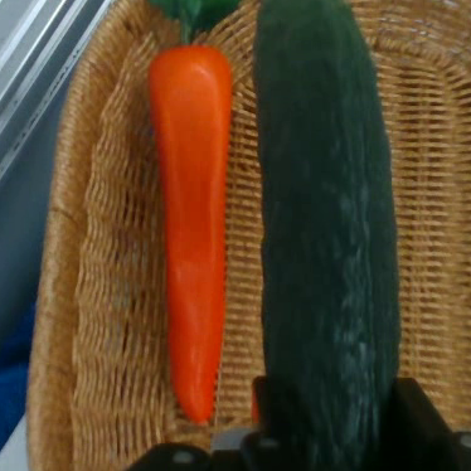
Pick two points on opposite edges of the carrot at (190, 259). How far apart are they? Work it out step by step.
True span ≈ 17.1 cm
Endpoints: (190, 45), (190, 421)
Span in pixels = 421 − 45 = 376 px
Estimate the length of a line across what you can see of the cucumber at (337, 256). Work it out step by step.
True span ≈ 2.9 cm
Endpoints: (263, 259), (395, 255)
Span in pixels = √((395 − 263)² + (259 − 255)²) = 132 px
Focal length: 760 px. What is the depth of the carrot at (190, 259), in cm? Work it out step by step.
Distance from the camera = focal length × true span ÷ span in pixels = 760 × 17.1 ÷ 376 = 34.6 cm
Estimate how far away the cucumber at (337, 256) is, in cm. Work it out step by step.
Distance from the camera = focal length × true span ÷ span in pixels = 760 × 2.9 ÷ 132 = 16.7 cm
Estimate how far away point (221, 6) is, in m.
0.368
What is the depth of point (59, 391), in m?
0.325
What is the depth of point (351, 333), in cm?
15.9
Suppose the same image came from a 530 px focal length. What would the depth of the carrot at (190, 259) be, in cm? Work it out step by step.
Distance from the camera = focal length × true span ÷ span in pixels = 530 × 17.1 ÷ 376 = 24.1 cm
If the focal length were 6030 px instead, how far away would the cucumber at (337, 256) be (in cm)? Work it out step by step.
Distance from the camera = focal length × true span ÷ span in pixels = 6030 × 2.9 ÷ 132 = 132.5 cm
